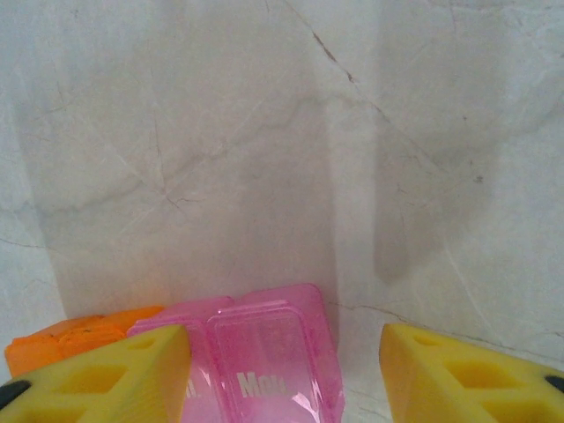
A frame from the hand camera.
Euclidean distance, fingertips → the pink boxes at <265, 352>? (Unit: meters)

0.007 meters

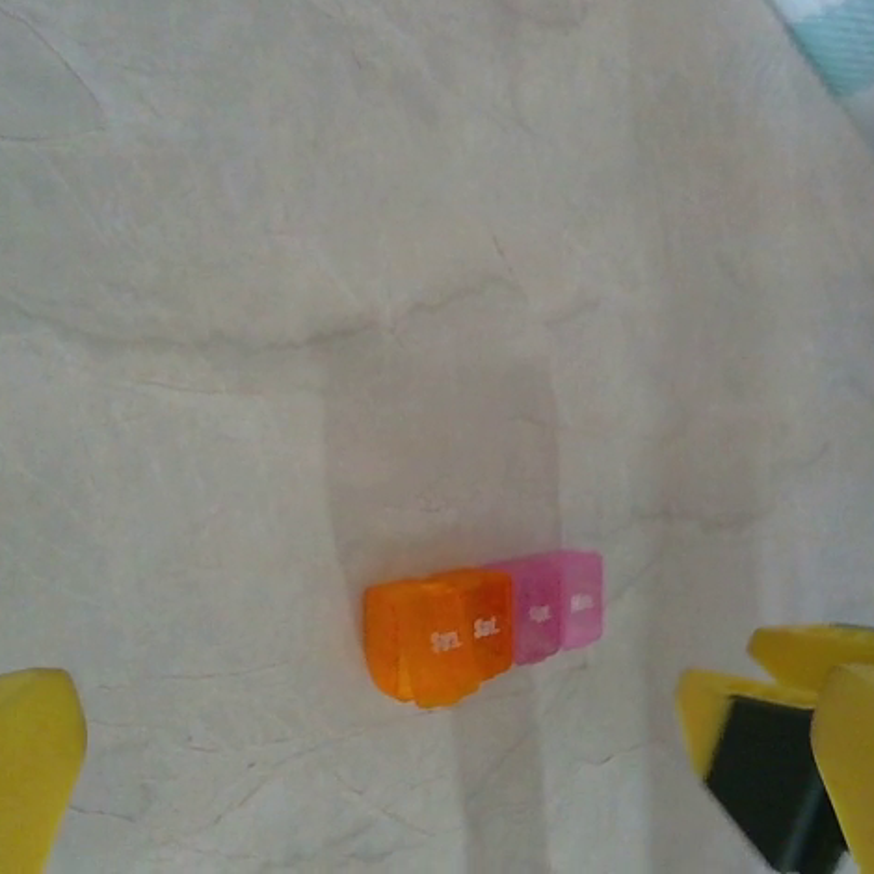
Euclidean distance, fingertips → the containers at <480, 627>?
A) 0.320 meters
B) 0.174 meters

B)

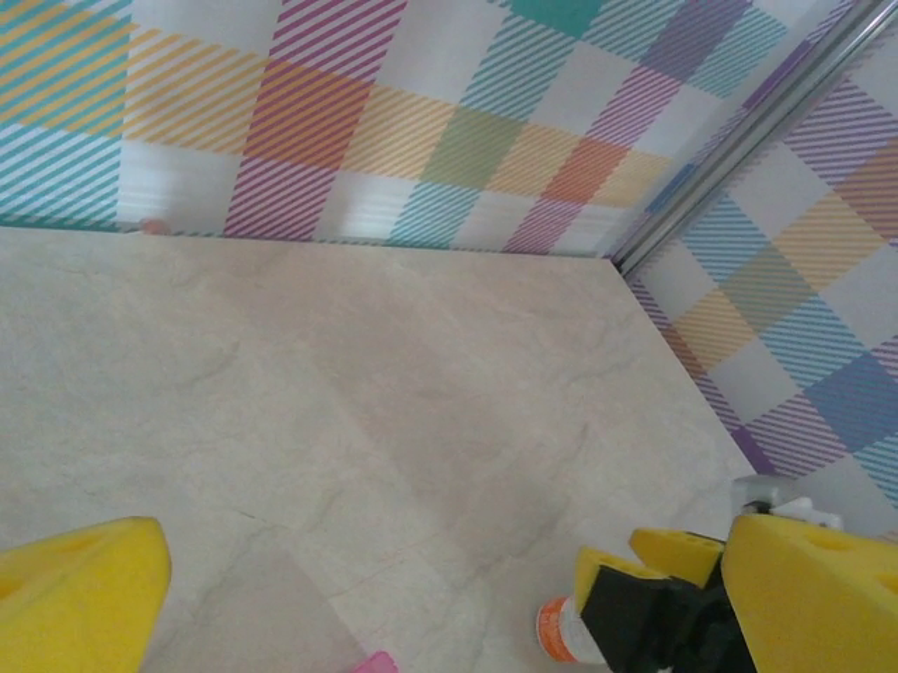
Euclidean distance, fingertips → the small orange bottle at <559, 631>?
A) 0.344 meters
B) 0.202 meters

A)

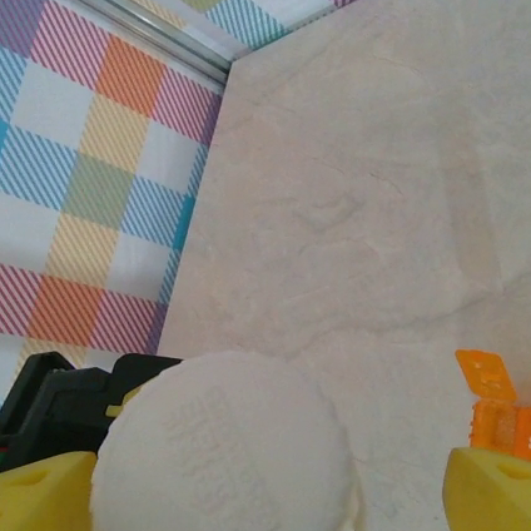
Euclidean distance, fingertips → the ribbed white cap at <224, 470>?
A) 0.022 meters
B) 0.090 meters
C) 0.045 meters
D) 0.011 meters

A)

